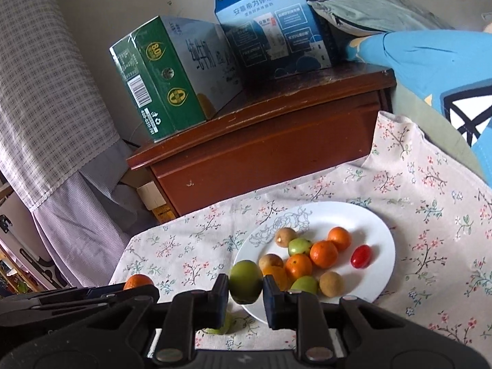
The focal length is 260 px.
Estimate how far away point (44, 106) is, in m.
0.45
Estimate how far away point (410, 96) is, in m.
0.28
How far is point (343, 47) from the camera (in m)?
0.47
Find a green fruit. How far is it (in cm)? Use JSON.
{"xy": [246, 281], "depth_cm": 13.8}
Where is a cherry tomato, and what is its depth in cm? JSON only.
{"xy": [361, 256], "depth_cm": 26.0}
